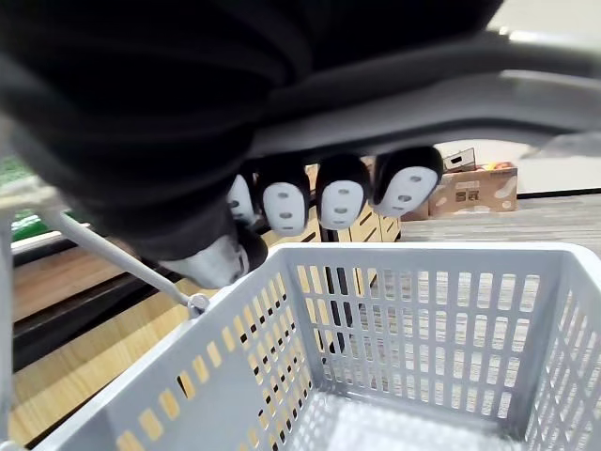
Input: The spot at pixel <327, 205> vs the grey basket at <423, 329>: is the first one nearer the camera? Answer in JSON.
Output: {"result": true}
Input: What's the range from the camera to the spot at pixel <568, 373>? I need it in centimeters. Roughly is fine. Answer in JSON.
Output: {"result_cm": 19}
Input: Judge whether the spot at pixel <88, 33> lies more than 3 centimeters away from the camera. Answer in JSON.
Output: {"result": true}
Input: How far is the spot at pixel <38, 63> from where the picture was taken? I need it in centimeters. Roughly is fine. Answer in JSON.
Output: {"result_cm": 4}
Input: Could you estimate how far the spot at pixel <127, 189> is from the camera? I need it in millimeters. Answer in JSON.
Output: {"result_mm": 59}
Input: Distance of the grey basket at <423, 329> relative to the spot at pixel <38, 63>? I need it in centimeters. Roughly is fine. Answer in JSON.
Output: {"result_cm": 32}
